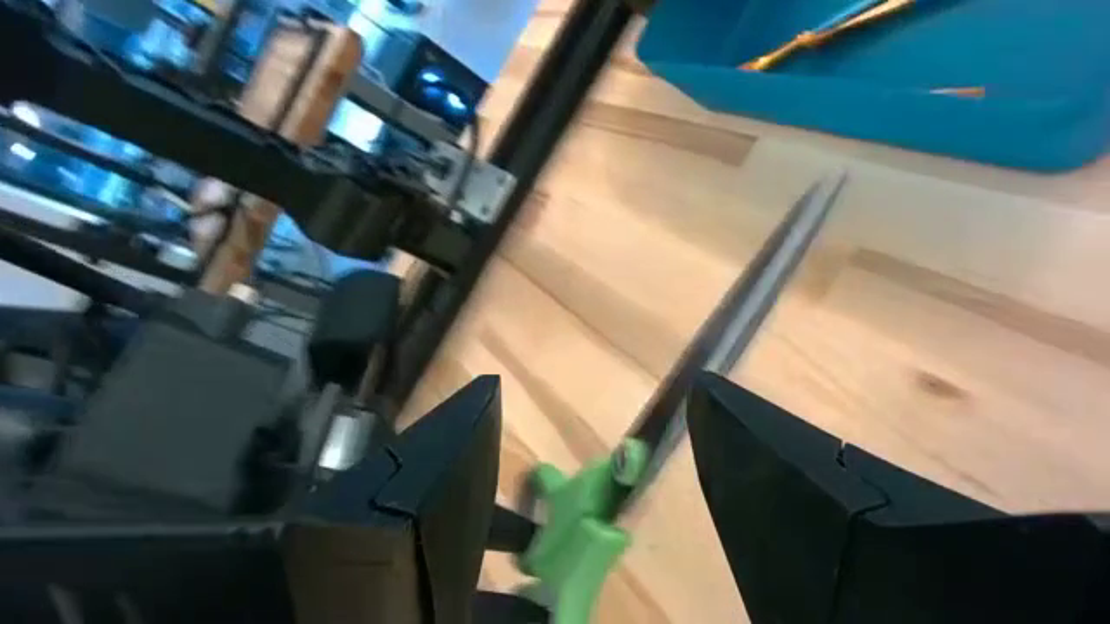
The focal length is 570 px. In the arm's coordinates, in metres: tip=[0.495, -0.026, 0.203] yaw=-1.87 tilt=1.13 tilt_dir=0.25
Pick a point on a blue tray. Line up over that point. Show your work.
Blue tray: pixel (1024, 49)
Where the gripper would land: (953, 518)
Error right in the image ≈ 0.093 m
Error up in the image ≈ 0.200 m
Image right, in the arm's axes = (cos(yaw), sin(yaw)) = (cos(-1.87), sin(-1.87)) = (-0.295, -0.956)
Image up, in the arm's axes = (-sin(yaw), cos(yaw)) = (0.956, -0.295)
Move = error right × image right + error up × image up = 0.093 × (-0.295, -0.956) + 0.200 × (0.956, -0.295) = (0.164, -0.148) m
New position = tip + move = (0.495, -0.026) + (0.164, -0.148) = (0.659, -0.174) m
Distance to move = √(0.164² + (-0.148)²) = 0.221 m
Lined up to begin with (within 0.02 m)? 0.221 ≥ 0.02, so no
